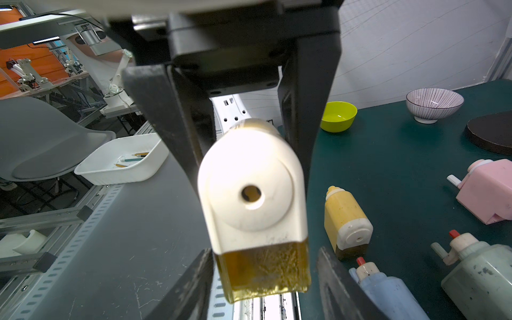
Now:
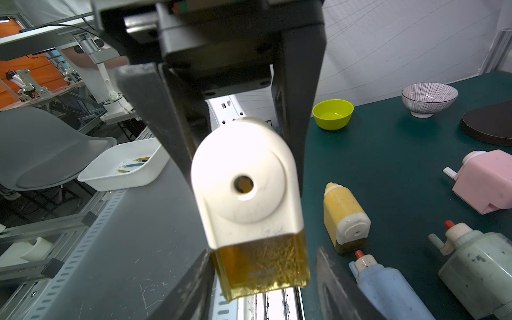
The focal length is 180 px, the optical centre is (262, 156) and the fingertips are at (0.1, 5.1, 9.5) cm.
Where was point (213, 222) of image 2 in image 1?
[218, 229]
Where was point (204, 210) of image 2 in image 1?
[209, 217]
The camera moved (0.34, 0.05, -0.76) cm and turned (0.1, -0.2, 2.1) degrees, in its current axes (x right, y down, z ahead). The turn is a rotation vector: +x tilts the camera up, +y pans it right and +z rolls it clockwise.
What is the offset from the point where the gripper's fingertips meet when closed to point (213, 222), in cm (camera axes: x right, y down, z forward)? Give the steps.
In image 1: (218, 229)
Lens distortion: small
Without the rotation = (218, 229) rotated by (-0.1, 0.2, -2.1) degrees = (221, 231)
Disparity in y = 231 - 222 = 9 px, too small to triangulate
Depth by eye: about 7.9 cm
Right of the camera = (x - centre x) * depth / focal length = (213 - 262) * 7.9 / 180 = -2.2 cm
Down from the camera = (y - centre y) * depth / focal length = (222 - 156) * 7.9 / 180 = 2.9 cm
Offset = (right, down, depth) - fingertips = (-2.2, 2.9, 7.9) - (0.1, 5.1, 9.5) = (-2.3, -2.2, -1.6) cm
Between the fingers? no
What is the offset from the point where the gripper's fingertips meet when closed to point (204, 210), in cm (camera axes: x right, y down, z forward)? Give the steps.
In image 1: (209, 217)
Lens distortion: small
Without the rotation = (209, 217) rotated by (-0.1, 0.2, -2.1) degrees = (212, 219)
Disparity in y = 219 - 210 = 9 px, too small to triangulate
Depth by eye: about 7.8 cm
Right of the camera: about -2.6 cm
Down from the camera: about 2.2 cm
Offset = (right, down, depth) - fingertips = (-2.6, 2.2, 7.8) - (0.1, 5.1, 9.5) = (-2.7, -2.9, -1.7) cm
Between the fingers? no
